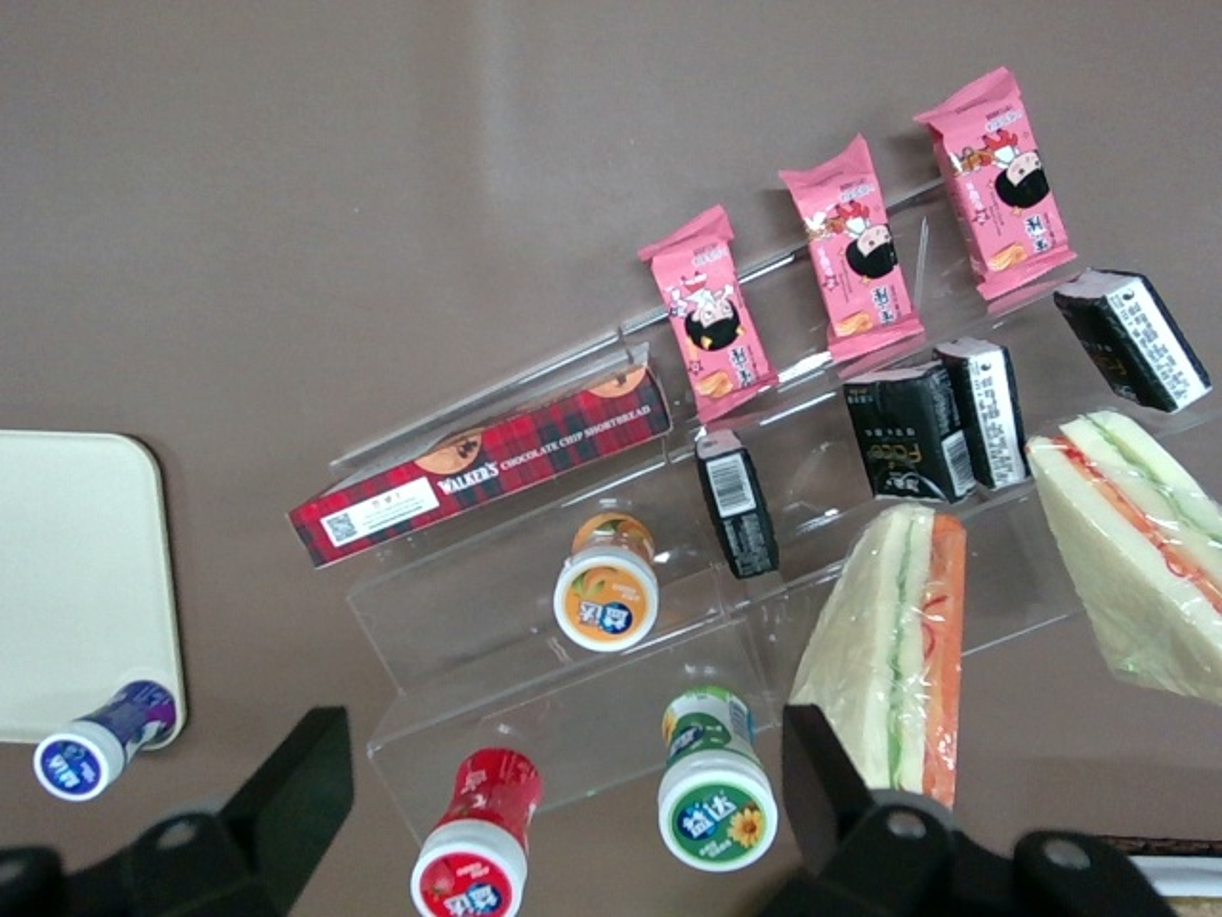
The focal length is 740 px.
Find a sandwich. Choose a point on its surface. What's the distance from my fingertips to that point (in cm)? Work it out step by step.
Where the fingertips would meet: at (573, 712), depth ~ 15.5 cm
Sandwich: at (881, 660), depth ~ 33.6 cm
Ahead = object depth - fingertip depth = 33.6 - 15.5 = 18.1 cm
Right of the fingertips ~ 13.0 cm
Down from the fingertips ~ 3.9 cm
Distance = sqrt(ahead**2 + right**2 + down**2) = sqrt(18.1**2 + 13.0**2 + 3.9**2) = 22.6 cm
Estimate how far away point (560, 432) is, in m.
0.433
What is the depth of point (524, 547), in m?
0.528
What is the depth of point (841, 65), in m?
0.484
